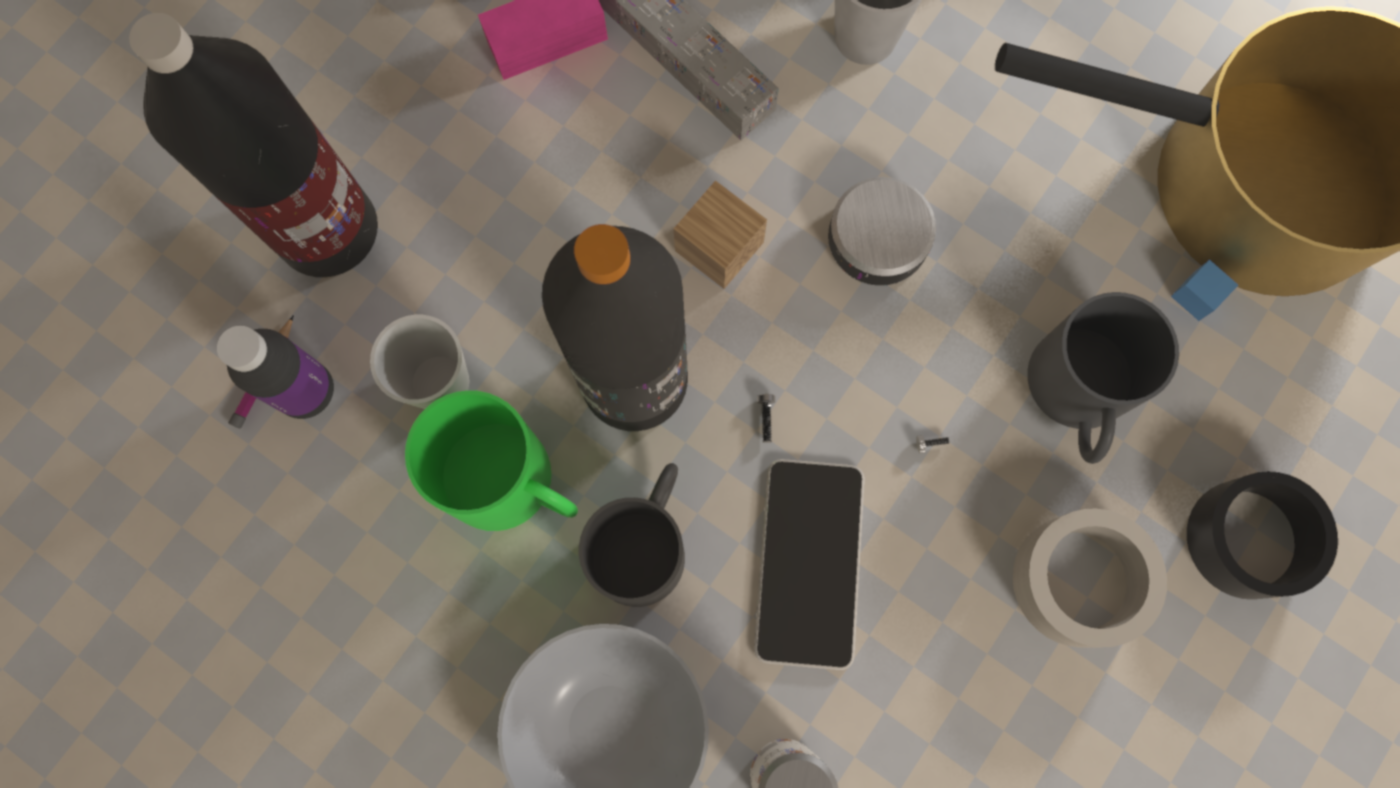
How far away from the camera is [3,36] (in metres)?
1.015

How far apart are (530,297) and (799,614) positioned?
339 mm

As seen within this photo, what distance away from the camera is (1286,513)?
0.917m

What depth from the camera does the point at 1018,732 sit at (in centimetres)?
88.5

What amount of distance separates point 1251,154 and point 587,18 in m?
0.573

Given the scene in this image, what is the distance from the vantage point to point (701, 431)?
0.937 metres

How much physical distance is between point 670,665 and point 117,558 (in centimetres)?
44.8

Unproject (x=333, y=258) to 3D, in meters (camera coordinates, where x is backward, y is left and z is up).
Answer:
(-0.934, 0.295, 0.109)

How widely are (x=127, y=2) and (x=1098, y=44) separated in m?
0.854

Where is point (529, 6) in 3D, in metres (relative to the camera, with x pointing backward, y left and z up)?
(-0.972, 0.143, 0.325)

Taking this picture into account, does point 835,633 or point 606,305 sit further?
point 835,633

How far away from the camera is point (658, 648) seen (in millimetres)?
856

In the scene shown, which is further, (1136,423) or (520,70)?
(520,70)

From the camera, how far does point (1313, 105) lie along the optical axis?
99.3 centimetres

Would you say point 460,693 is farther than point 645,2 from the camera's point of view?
No

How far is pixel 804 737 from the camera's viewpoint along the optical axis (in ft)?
2.903

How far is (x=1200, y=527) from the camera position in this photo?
892 millimetres

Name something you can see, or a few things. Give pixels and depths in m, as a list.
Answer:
- bottle [276, 371]: 0.840 m
- bolt [930, 443]: 0.924 m
